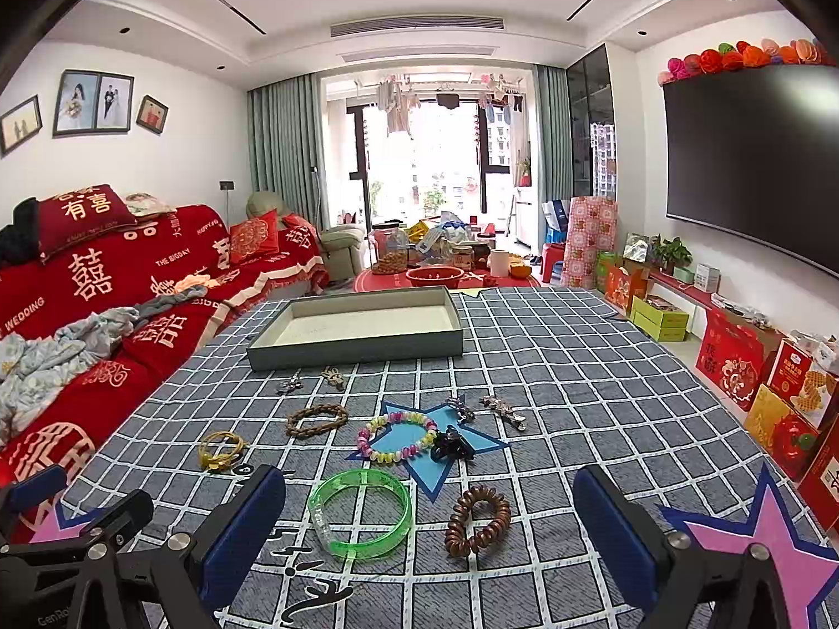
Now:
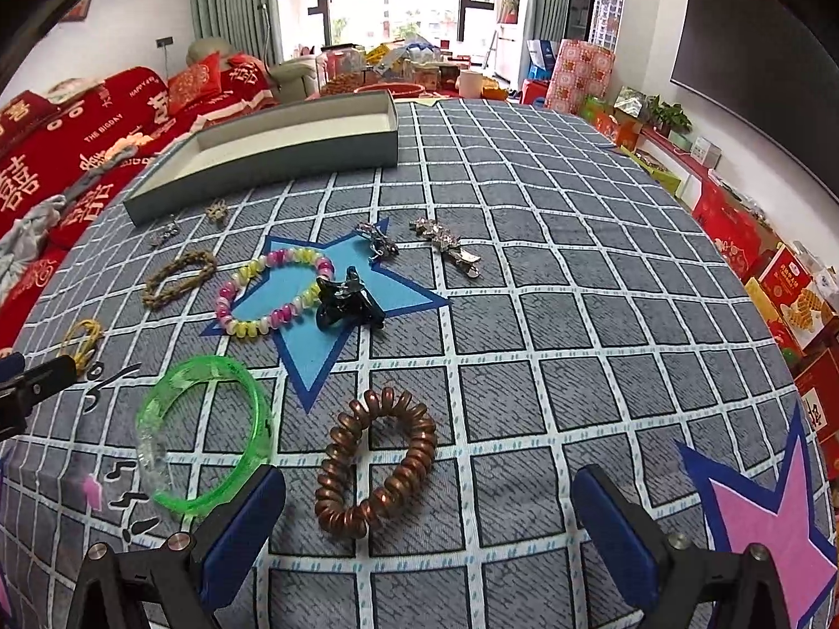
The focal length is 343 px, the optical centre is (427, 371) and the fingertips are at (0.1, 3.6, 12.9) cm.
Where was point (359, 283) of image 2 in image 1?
[458, 434]
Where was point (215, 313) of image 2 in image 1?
[356, 447]
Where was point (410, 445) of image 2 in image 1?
[496, 514]
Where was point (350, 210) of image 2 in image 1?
[438, 388]
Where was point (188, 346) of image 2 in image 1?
[337, 464]
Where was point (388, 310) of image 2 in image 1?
[475, 450]
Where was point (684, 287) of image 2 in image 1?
[663, 414]
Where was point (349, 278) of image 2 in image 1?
[449, 431]
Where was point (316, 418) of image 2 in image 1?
[438, 506]
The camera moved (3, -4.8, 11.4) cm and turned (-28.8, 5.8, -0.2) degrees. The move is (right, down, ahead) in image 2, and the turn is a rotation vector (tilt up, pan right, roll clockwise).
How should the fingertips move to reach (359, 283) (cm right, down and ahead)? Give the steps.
Match in image 1: (458, 434)
Lens distortion: small
Corrected for the turn = (458, 434) rotated by (28.8, -5.8, 0.2) degrees = (423, 257)
Disparity in x = 423 − 359 = 64 px
Pixels from centre = 423 − 427 = -4 px
Depth = (focal length × move right − pixels from centre × move ahead) / disparity = (343 × 3 − (-4) × 11.4) / 64 = (1029 − (-45.6)) / 64 = 1074.6 / 64 = 16.8 cm
Right of the camera ≈ -3.5 cm
Down from the camera ≈ -4.5 cm
From the fingertips = (right, down, depth) − fingertips = (-3.5, -4.5, 16.8) − (0.1, 3.6, 12.9) = (-3.6, -8.1, 3.9) cm
Between the fingers? no
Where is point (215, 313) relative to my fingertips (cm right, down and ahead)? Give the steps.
Match in image 1: (356, 447)
Lens distortion: too large to triangulate
Depth by eye ≈ 17.1 cm
Right of the camera ≈ -12.5 cm
Down from the camera ≈ -3.4 cm
From the fingertips = (right, down, depth) − fingertips = (-12.5, -3.4, 17.1) − (0.1, 3.6, 12.9) = (-12.6, -7.0, 4.2) cm
Between the fingers? no
